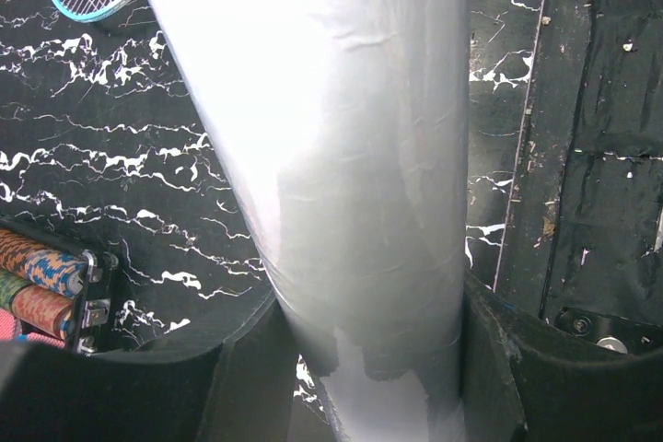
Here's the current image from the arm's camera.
Operator: Compute the distance between the fingertips and the tube seen at (x=326, y=80). A rough figure will do. Spell it out.
Robot: nine centimetres
